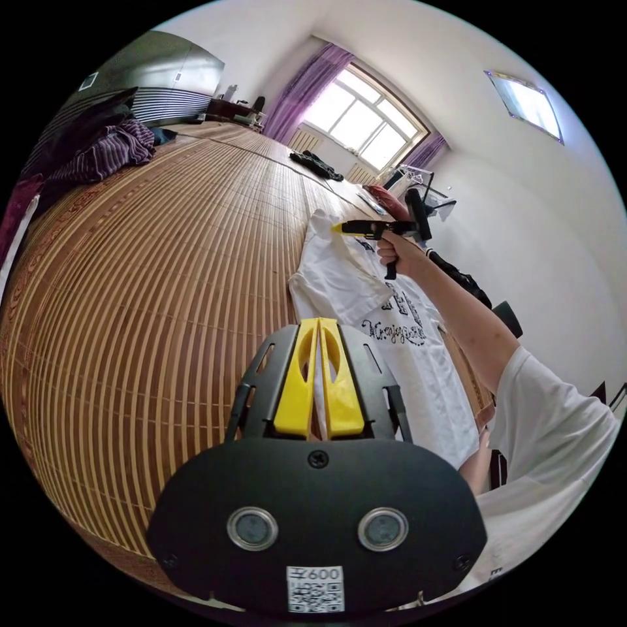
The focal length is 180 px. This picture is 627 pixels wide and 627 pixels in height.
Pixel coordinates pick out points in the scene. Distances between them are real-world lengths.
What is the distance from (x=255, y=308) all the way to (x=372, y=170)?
23.347 ft

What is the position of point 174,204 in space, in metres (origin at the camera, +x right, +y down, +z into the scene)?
(-0.394, -0.318, 0.357)

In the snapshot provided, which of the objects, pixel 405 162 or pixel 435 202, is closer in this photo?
pixel 435 202

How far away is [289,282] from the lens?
0.46 meters

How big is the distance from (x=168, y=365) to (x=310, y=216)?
0.78m

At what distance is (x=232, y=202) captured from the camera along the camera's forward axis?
1.665 feet

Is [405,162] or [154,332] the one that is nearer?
[154,332]

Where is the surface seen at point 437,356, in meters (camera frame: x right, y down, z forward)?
(0.580, 0.175, 0.775)

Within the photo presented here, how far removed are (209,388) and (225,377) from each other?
1.25 inches

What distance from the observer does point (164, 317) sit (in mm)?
241

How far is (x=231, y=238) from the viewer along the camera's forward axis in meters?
0.42

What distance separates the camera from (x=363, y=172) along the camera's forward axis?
194.93 inches

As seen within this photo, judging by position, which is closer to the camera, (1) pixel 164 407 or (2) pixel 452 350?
(1) pixel 164 407

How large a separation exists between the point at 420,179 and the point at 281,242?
5329mm

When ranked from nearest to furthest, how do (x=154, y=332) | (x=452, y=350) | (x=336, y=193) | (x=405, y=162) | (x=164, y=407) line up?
(x=164, y=407) < (x=154, y=332) < (x=452, y=350) < (x=336, y=193) < (x=405, y=162)

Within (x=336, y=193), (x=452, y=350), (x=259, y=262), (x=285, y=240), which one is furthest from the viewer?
(x=336, y=193)

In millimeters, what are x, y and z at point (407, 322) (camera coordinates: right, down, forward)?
(379, 12, 727)

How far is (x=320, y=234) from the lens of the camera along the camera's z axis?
681 mm

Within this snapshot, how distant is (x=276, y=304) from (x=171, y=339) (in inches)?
8.97

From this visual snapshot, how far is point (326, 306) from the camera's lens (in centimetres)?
47.5

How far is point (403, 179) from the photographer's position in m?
3.85

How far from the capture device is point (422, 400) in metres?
0.51

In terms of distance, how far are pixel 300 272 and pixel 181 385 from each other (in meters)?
0.38
